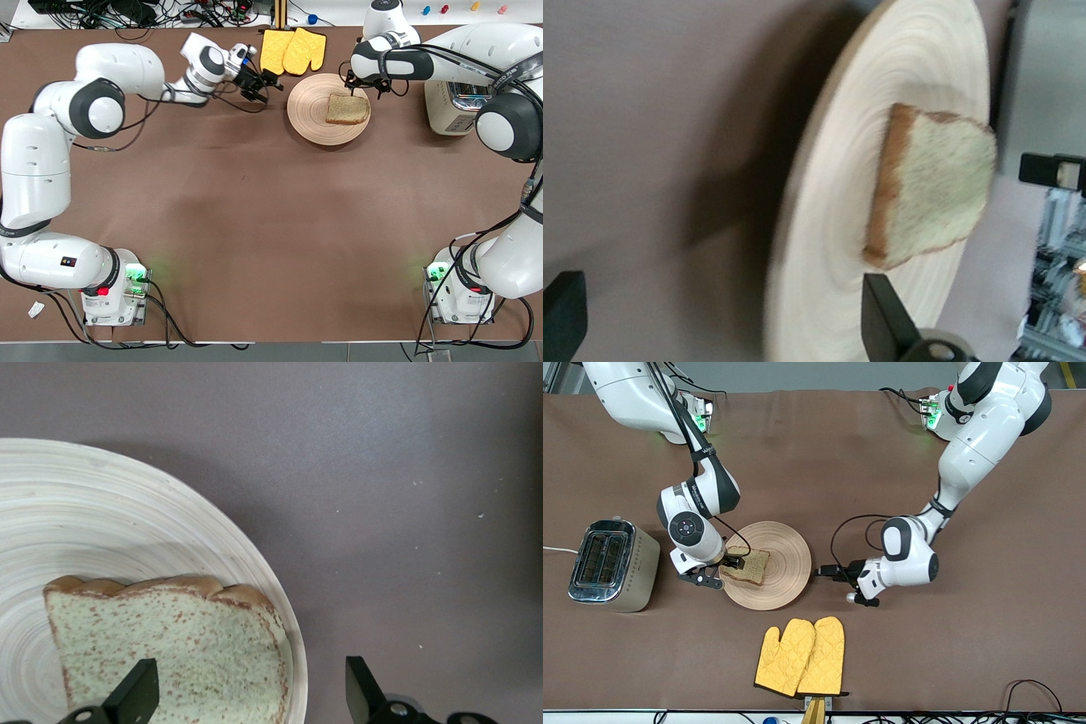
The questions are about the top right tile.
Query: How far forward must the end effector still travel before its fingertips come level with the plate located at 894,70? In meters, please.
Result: approximately 0.120 m
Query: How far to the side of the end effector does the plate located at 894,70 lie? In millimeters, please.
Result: 94 mm to the right
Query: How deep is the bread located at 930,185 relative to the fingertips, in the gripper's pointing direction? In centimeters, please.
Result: approximately 15.1 cm
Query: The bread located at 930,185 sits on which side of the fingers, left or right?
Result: right
